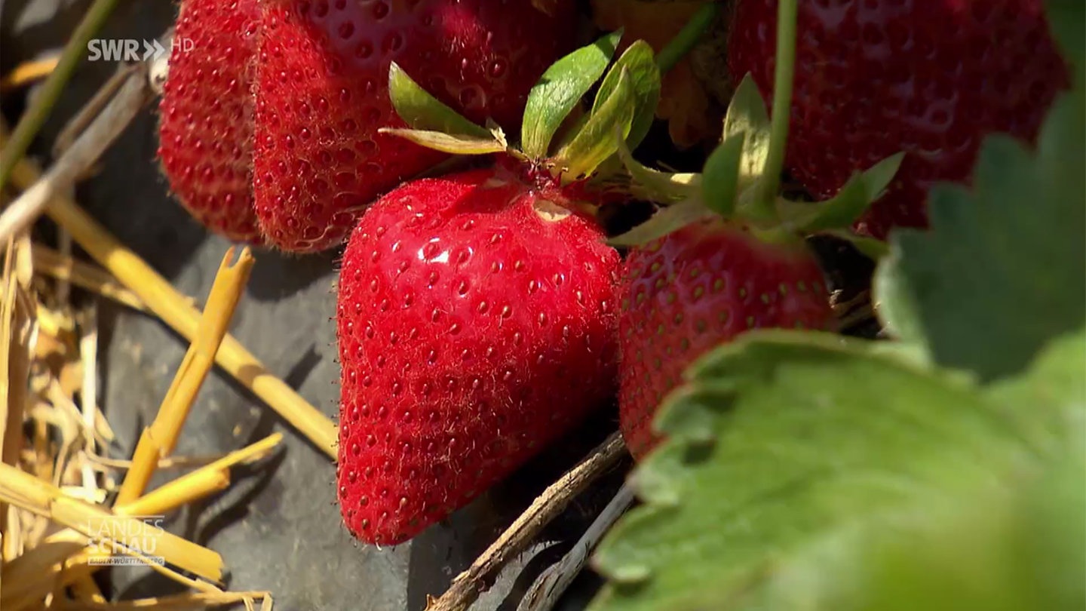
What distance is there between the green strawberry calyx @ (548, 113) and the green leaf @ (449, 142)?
Approximately 0.011m.
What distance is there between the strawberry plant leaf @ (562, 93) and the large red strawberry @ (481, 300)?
Approximately 0.024m.
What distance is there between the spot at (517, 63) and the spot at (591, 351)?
Approximately 0.034m.
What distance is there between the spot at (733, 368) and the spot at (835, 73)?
Approximately 0.043m.
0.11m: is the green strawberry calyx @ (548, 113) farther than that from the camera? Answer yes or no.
yes
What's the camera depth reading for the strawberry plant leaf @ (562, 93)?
About 0.166m from the camera.
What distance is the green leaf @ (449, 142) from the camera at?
Looks like 0.168m.
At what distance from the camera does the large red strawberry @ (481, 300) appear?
0.165m.
